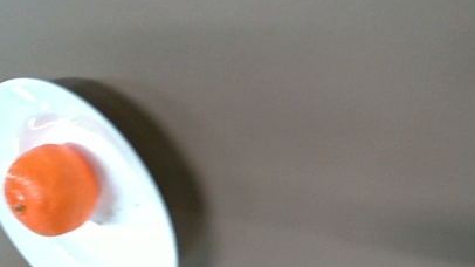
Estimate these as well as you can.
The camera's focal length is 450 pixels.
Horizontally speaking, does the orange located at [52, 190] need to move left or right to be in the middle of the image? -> Right.
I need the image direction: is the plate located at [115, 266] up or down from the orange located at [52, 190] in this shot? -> Down.
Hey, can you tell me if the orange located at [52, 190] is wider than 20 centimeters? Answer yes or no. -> No.
